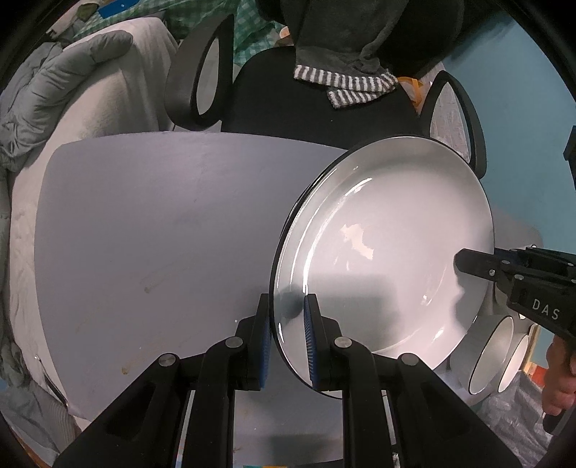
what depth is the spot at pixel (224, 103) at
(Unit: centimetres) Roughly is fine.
approximately 36 centimetres

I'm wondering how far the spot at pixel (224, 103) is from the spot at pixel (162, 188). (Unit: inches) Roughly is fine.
approximately 12 inches

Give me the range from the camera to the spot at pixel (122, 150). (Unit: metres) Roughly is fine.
approximately 0.15 metres

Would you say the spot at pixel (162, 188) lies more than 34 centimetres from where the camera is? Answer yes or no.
no

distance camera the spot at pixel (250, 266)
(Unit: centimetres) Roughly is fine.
approximately 17 centimetres

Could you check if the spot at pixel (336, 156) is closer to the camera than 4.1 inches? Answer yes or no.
no

